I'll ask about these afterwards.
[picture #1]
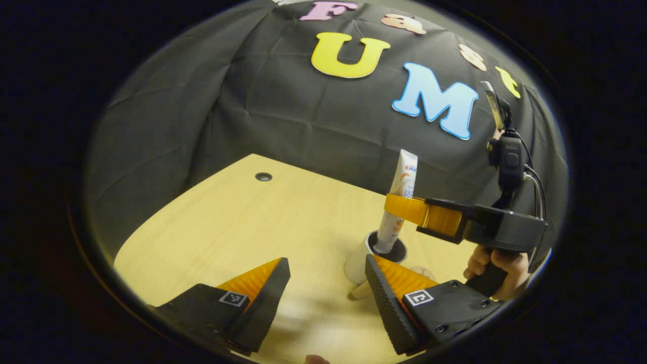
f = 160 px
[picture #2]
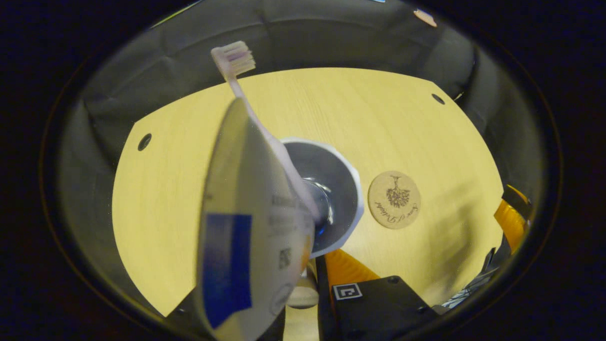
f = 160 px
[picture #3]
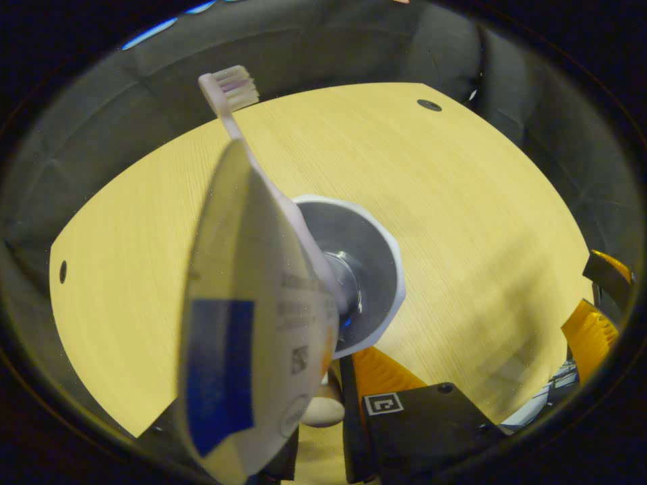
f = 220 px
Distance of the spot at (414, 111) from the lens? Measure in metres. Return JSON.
{"estimate_m": 0.280}
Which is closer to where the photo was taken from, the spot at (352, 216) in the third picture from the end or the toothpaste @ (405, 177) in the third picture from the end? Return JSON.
{"estimate": "toothpaste @ (405, 177) in the third picture from the end"}
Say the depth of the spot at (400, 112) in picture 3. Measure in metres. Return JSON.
{"estimate_m": 0.274}
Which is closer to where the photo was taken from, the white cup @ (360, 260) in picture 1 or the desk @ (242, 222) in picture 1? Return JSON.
{"estimate": "white cup"}
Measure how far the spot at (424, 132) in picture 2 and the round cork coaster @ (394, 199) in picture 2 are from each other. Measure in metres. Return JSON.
{"estimate_m": 0.187}
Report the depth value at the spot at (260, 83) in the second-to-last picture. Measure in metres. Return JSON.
{"estimate_m": 0.301}
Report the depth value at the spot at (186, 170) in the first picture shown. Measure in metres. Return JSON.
{"estimate_m": 0.675}
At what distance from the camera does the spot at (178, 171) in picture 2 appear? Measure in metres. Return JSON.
{"estimate_m": 0.211}
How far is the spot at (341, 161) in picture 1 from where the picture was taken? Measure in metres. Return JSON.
{"estimate_m": 0.690}
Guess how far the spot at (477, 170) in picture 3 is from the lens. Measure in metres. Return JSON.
{"estimate_m": 0.240}
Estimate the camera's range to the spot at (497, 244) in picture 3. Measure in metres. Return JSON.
{"estimate_m": 0.201}
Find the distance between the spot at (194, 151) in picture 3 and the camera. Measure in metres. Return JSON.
{"estimate_m": 0.248}
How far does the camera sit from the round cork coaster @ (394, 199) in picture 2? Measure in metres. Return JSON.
{"estimate_m": 0.193}
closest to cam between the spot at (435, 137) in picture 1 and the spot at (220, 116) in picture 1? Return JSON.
{"estimate": "spot at (435, 137) in picture 1"}
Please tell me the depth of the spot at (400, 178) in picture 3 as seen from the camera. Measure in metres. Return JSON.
{"estimate_m": 0.225}
